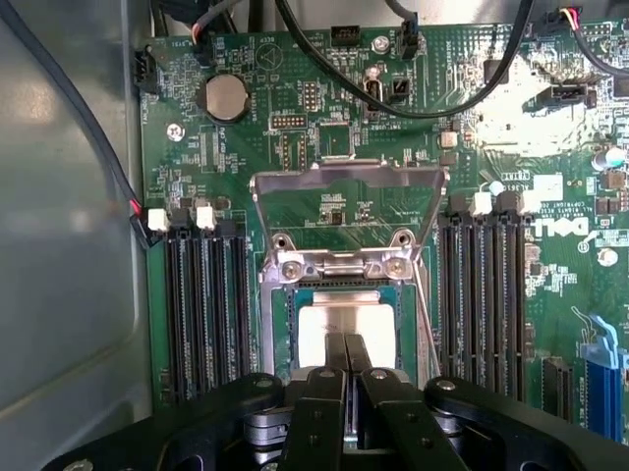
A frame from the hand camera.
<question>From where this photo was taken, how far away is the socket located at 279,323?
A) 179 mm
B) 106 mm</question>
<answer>A)</answer>
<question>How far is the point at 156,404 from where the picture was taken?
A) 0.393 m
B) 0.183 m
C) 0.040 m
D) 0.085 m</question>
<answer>B)</answer>
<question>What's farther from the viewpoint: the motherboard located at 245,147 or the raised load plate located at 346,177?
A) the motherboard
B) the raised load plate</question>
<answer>A)</answer>
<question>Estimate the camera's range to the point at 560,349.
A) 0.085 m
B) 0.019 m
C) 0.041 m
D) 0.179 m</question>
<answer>D)</answer>
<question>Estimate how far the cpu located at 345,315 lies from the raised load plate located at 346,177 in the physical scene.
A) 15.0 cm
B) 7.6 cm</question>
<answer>B)</answer>
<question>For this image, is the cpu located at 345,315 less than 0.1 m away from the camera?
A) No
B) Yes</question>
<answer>A)</answer>
